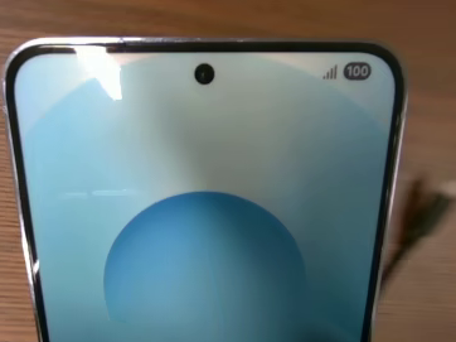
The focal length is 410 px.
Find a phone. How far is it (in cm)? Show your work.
Pixel: (204, 148)
Edges: (23, 243), (381, 245)
Size in the image = sqrt((381 - 23)^2 + (245 - 243)^2) = 358 px
True size ≈ 7.0 cm
Distance = focal length * true size / size in the image = 410 * 7.0 / 358 = 8.0 cm
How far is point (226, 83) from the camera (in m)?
0.071
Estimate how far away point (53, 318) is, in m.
0.082
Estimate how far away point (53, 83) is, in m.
0.072
